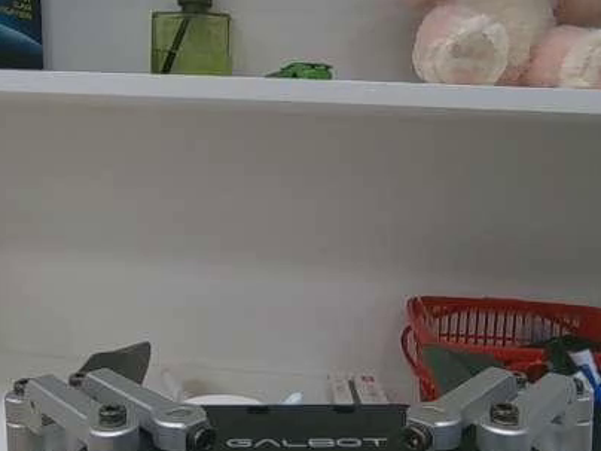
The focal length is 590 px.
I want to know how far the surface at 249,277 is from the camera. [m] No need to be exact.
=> Roughly 0.73 m from the viewpoint.
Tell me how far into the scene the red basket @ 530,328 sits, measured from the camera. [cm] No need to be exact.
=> The red basket @ 530,328 sits about 73 cm away.
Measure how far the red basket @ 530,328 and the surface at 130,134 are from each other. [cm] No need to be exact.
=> approx 54 cm
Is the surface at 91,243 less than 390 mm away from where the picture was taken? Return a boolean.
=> False
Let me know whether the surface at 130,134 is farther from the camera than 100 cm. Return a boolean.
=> False
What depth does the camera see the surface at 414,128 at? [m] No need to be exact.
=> Depth: 0.70 m.
